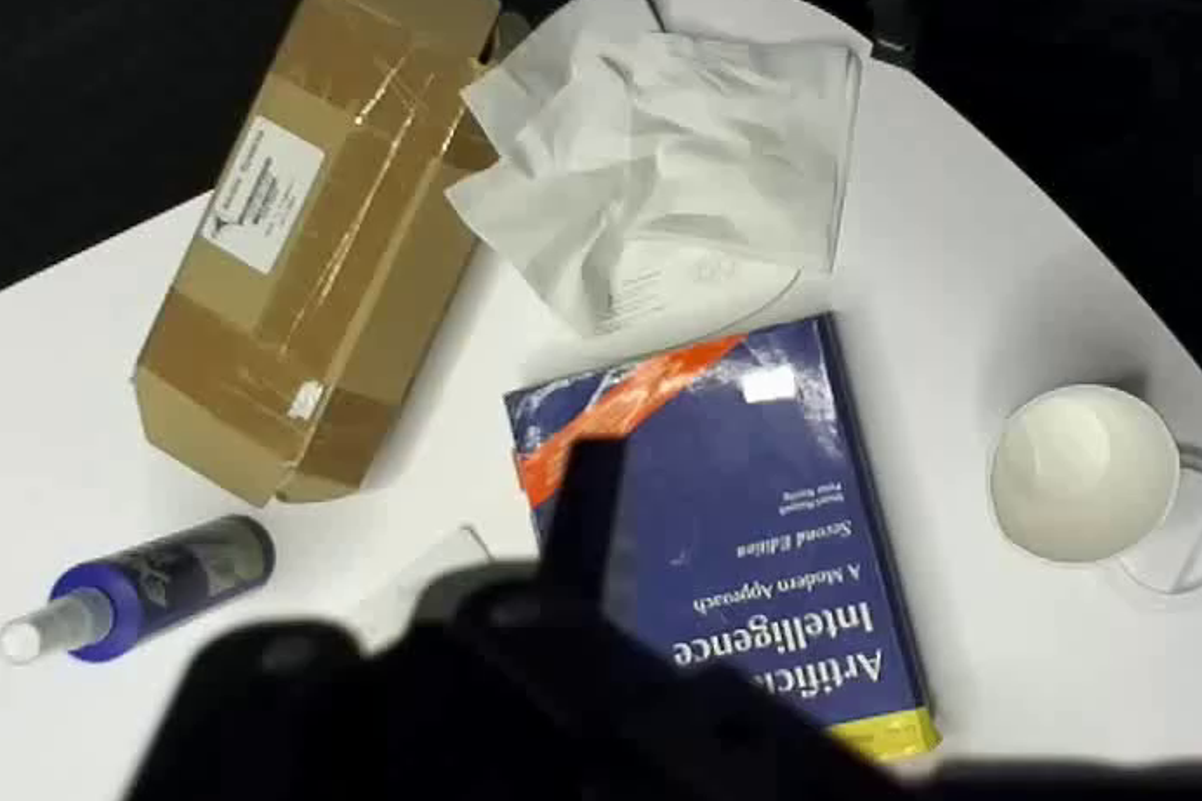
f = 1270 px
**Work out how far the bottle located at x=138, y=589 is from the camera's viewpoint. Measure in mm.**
651 mm

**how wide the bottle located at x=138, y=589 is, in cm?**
4.6 cm

